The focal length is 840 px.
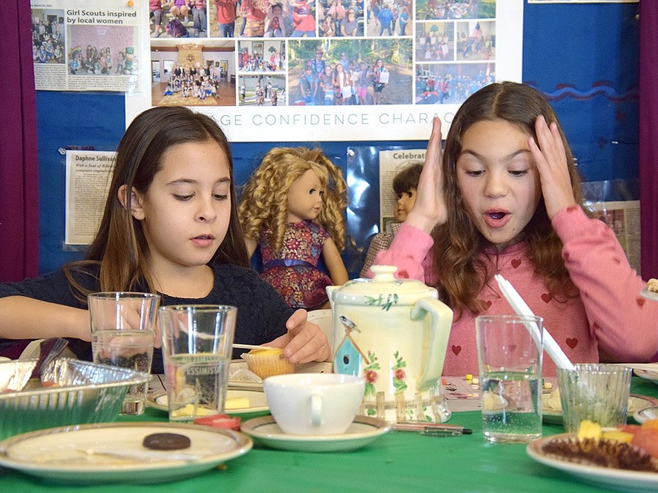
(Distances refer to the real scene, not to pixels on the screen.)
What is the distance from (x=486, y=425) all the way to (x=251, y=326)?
1.00 metres

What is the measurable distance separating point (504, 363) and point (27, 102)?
1.77m

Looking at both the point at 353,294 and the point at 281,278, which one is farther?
the point at 281,278

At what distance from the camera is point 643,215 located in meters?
2.31

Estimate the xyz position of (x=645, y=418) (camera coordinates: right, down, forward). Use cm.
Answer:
(34, 18, 89)

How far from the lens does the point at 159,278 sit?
177cm

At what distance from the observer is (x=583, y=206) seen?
1704 mm

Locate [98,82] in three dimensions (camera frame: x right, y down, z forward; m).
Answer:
(-0.65, -0.46, 2.34)

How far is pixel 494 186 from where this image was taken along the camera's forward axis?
5.18 feet

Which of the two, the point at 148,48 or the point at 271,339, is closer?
the point at 271,339

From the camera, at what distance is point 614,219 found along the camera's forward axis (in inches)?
94.1

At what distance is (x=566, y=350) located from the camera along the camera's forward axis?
64.4 inches

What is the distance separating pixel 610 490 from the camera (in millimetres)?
665

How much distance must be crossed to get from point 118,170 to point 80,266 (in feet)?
0.74

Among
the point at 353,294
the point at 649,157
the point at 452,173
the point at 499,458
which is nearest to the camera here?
the point at 499,458

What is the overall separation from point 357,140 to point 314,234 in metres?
0.30

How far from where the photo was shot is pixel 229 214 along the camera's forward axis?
1.77m

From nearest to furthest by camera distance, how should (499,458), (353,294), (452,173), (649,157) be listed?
(499,458), (353,294), (452,173), (649,157)

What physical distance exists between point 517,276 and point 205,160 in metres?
0.68

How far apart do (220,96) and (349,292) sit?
60.9 inches

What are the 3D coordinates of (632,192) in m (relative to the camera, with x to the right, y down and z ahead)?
(0.87, -0.15, 2.40)

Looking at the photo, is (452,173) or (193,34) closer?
(452,173)

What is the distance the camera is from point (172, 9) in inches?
91.7
